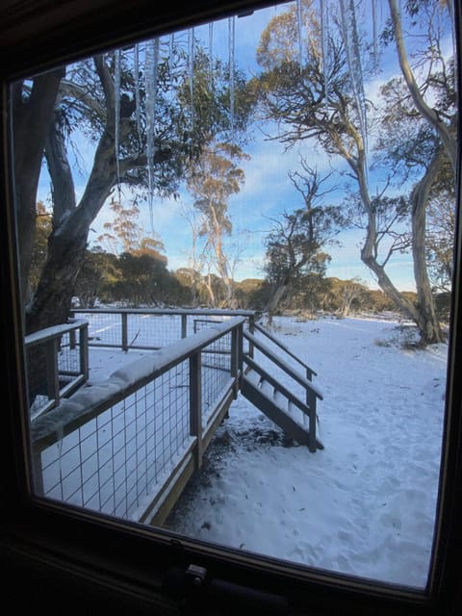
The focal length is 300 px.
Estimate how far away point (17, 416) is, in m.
2.166
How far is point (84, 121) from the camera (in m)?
5.829
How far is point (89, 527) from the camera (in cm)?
207.5
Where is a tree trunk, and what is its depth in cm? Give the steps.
Position in the image: (31, 159)
Edge pixels: (23, 303), (38, 76)
Size in pixels = √((38 − 23)² + (303 − 76)²) = 227 px
Real size ≈ 286.0 cm
Distance from the camera = focal length × real size / size in pixels = 300 × 286.0 / 227 = 378.0 cm
